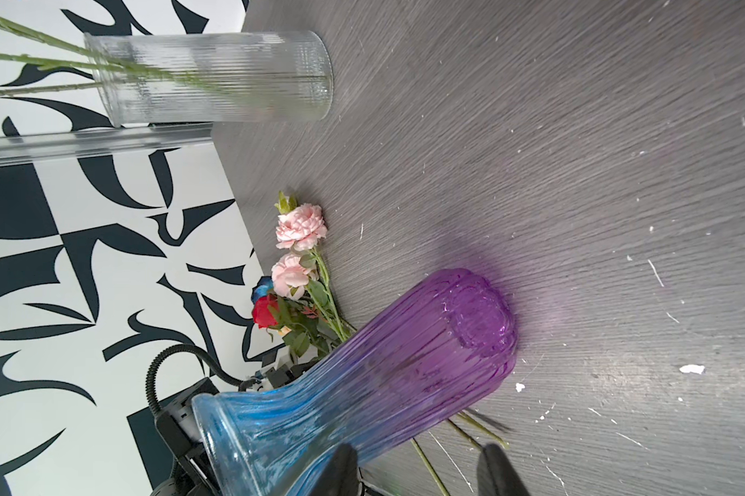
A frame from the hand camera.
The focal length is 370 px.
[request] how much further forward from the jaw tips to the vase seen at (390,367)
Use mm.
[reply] 129
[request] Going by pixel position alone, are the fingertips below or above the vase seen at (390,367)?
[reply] below
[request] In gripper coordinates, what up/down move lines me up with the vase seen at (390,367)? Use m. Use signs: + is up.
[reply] -0.091
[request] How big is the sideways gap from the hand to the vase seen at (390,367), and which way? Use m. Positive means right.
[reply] -0.018
